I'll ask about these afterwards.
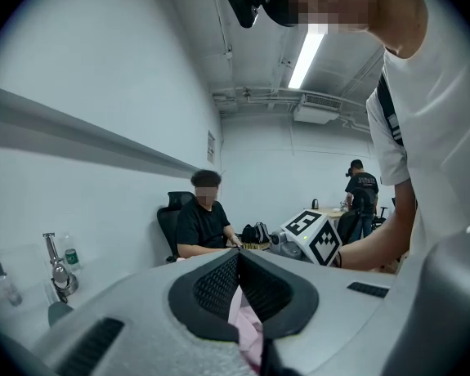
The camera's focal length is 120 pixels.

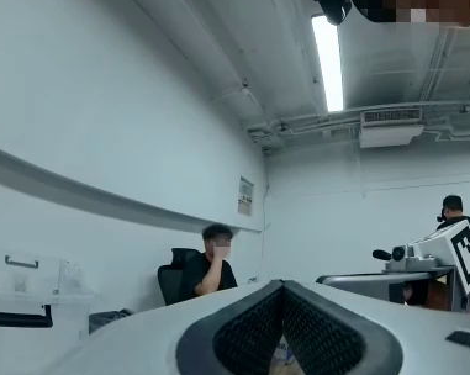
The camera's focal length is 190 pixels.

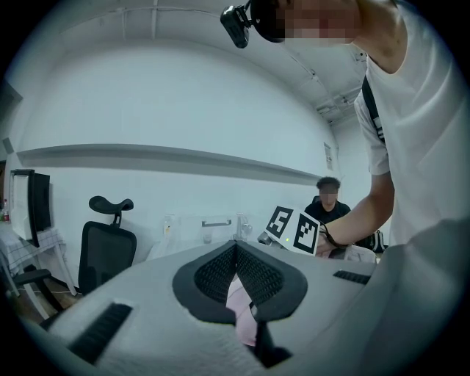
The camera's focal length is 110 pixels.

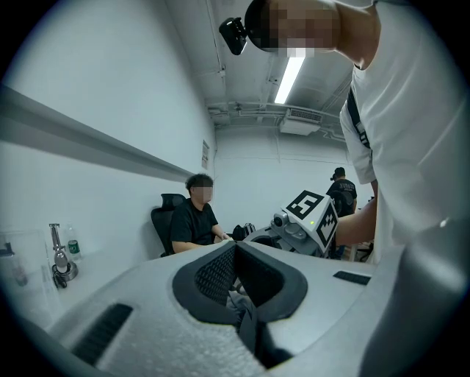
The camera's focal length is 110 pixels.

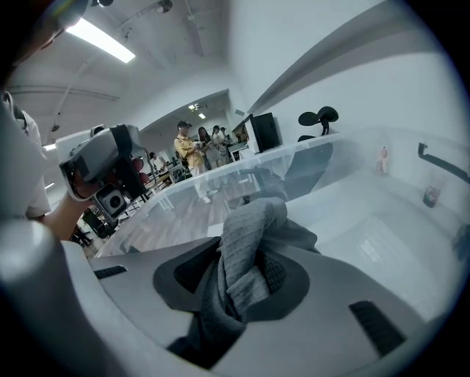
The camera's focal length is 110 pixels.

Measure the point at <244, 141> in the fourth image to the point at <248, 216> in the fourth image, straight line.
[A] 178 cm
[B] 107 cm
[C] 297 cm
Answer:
[A] 178 cm
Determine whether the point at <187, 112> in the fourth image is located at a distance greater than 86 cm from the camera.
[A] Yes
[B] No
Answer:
[A] Yes
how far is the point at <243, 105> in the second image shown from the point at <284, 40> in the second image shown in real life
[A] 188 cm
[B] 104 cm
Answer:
[B] 104 cm
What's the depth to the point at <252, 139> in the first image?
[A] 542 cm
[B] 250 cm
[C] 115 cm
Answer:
[B] 250 cm
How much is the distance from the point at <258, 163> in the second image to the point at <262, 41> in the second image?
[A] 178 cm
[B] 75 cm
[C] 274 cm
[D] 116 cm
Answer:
[A] 178 cm
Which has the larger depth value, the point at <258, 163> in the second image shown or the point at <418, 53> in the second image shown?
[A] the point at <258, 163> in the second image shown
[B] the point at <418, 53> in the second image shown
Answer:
[A] the point at <258, 163> in the second image shown
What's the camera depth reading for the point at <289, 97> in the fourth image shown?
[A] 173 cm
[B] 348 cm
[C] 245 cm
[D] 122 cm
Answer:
[A] 173 cm
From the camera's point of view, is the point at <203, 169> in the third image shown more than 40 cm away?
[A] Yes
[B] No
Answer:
[A] Yes
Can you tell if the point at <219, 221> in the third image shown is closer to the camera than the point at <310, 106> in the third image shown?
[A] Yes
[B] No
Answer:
[A] Yes
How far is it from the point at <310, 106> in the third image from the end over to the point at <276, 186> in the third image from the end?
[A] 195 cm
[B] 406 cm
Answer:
[A] 195 cm
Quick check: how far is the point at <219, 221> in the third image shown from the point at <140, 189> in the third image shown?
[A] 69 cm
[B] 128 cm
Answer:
[A] 69 cm
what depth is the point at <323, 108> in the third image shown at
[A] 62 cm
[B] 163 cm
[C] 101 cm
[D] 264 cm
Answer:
[B] 163 cm
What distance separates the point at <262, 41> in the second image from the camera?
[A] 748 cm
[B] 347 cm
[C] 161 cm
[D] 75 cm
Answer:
[C] 161 cm
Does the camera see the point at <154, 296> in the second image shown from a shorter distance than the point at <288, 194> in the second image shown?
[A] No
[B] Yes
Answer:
[B] Yes
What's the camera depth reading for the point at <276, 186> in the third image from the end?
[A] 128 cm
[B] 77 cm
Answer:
[A] 128 cm
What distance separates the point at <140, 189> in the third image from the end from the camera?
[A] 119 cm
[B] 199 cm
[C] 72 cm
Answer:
[C] 72 cm
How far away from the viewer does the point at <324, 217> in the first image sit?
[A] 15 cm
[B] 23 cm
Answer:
[A] 15 cm
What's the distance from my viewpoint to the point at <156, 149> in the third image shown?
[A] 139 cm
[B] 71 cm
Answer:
[B] 71 cm
